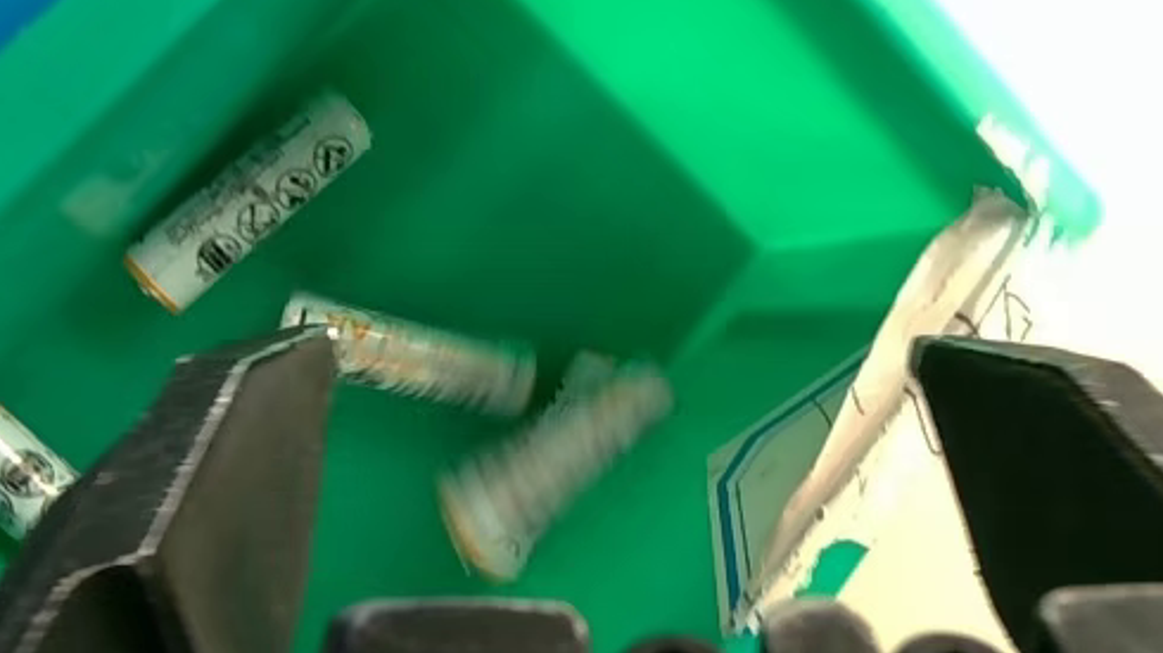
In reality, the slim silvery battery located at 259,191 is 0.015 m wide.
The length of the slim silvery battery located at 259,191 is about 0.056 m.
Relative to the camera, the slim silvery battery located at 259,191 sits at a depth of 0.191 m.
